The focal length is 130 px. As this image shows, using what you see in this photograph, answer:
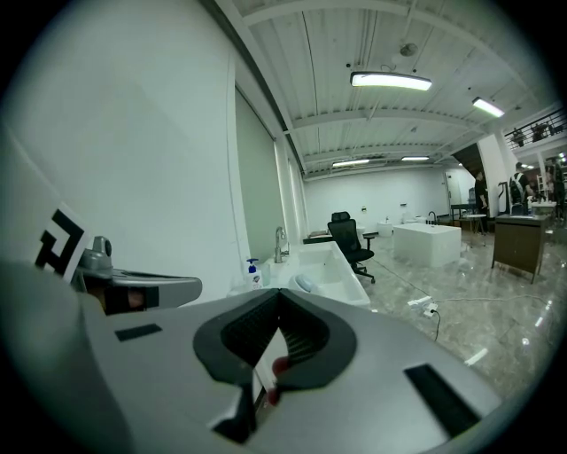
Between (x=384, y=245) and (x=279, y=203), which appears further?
(x=384, y=245)

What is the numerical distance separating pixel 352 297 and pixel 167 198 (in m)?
0.674

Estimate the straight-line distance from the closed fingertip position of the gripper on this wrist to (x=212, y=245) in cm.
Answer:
42.5

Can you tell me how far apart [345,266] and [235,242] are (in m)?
0.577

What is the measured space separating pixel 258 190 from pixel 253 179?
0.124 m

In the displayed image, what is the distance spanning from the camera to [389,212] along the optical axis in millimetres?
3789

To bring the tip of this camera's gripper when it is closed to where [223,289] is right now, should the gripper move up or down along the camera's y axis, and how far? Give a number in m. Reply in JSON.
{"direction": "down", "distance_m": 0.195}

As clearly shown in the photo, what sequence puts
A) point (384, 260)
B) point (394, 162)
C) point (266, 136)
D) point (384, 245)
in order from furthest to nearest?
point (394, 162)
point (384, 245)
point (384, 260)
point (266, 136)

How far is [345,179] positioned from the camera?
403.2cm

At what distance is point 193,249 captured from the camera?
37.1cm

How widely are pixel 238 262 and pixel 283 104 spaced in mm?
2080

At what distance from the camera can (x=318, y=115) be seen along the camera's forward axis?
76.99 inches

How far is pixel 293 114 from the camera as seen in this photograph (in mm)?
1953

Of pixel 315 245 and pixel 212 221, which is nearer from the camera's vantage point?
pixel 212 221

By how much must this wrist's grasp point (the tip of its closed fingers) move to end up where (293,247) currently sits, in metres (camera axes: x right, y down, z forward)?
(0.110, 0.173, 1.227)

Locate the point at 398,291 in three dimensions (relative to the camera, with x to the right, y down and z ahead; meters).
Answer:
(1.467, 0.842, 1.295)

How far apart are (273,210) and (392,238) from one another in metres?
4.034

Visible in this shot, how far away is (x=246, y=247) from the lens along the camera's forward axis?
658mm

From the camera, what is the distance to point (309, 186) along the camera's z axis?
4363 mm

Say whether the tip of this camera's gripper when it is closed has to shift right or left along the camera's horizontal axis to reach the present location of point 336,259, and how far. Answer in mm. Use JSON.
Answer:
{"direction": "right", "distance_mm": 357}

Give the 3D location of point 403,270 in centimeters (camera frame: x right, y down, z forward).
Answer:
(197.0, 74.6, 169.6)

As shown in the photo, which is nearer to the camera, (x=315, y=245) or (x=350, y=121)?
(x=315, y=245)

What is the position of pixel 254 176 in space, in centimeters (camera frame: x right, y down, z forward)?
(-29.8, -51.3, 132.5)

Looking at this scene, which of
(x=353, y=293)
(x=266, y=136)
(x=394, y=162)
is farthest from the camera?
(x=394, y=162)

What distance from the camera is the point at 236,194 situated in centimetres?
62.7

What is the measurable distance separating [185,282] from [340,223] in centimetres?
233.8

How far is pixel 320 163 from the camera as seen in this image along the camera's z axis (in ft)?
12.897
